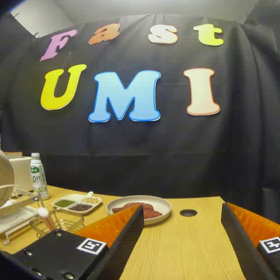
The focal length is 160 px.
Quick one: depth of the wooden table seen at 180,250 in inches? Close to 9.4 inches.
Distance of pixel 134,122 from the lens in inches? It's 29.3 inches away.
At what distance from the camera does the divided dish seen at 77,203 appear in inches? 19.1 inches.
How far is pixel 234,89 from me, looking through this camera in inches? The camera is 26.7 inches from pixel 234,89.
